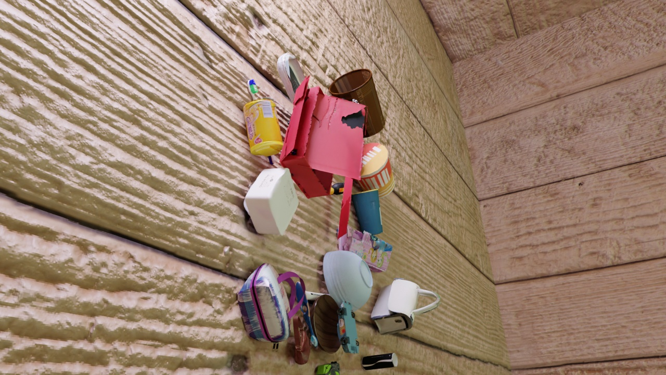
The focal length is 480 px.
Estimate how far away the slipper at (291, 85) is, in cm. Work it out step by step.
Edges: (280, 56), (299, 123)
Real span across the line of sight ~ 16.2 cm
Apparent span = sqrt((299 - 280)**2 + (123 - 56)**2) = 70 px
Distance from the camera = focal length * real span / apparent span = 480 * 16.2 / 70 = 111.1 cm
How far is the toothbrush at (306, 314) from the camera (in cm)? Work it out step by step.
Edges: (296, 282), (317, 347)
Real span across the line of sight ~ 13.5 cm
Apparent span = sqrt((317 - 296)**2 + (347 - 282)**2) = 68 px
Distance from the camera = focal length * real span / apparent span = 480 * 13.5 / 68 = 95.3 cm
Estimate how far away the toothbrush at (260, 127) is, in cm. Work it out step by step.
Edges: (254, 80), (270, 163)
Real span across the line of sight ~ 18.0 cm
Apparent span = sqrt((270 - 254)**2 + (163 - 80)**2) = 85 px
Distance from the camera = focal length * real span / apparent span = 480 * 18.0 / 85 = 101.6 cm
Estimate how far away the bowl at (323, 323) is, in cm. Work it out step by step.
Edges: (324, 294), (327, 352)
Real span across the line of sight ~ 12.2 cm
Apparent span = sqrt((327 - 324)**2 + (352 - 294)**2) = 58 px
Distance from the camera = focal length * real span / apparent span = 480 * 12.2 / 58 = 101.0 cm
